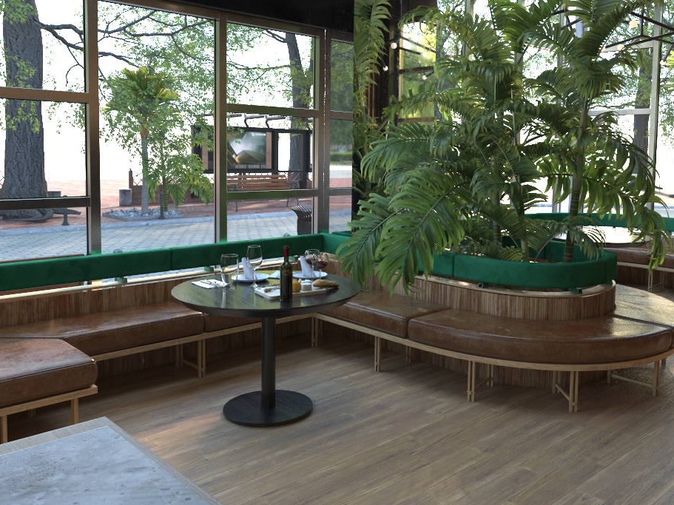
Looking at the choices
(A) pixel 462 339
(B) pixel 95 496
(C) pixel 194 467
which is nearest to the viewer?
(B) pixel 95 496

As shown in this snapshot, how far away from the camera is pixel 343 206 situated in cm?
571

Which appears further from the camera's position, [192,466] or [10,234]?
[10,234]

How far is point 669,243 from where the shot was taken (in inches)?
186

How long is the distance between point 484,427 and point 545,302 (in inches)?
39.3

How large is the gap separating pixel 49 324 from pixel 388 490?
240cm

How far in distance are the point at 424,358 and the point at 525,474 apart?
1.78 m

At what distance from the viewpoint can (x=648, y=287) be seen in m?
7.31

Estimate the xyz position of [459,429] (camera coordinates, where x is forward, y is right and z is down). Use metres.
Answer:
(3.77, 0.70, 1.01)

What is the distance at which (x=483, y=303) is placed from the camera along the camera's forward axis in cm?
451

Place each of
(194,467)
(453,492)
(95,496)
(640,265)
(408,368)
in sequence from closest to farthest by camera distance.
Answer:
(95,496), (453,492), (194,467), (408,368), (640,265)

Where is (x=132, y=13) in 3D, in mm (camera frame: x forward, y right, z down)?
(4692, -1436, -1686)

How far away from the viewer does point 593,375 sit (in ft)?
14.7

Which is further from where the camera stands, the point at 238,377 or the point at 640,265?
the point at 640,265

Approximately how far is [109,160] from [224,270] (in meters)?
1.50

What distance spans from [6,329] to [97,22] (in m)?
2.05

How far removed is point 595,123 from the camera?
4883mm

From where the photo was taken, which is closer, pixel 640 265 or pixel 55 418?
pixel 55 418

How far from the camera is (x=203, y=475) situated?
335 centimetres

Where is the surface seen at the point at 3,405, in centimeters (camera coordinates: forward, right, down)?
(338, -157, 72)

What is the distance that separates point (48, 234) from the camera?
4564mm

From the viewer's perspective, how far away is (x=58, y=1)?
14.4ft

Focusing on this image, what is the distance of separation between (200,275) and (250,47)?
1.86 meters
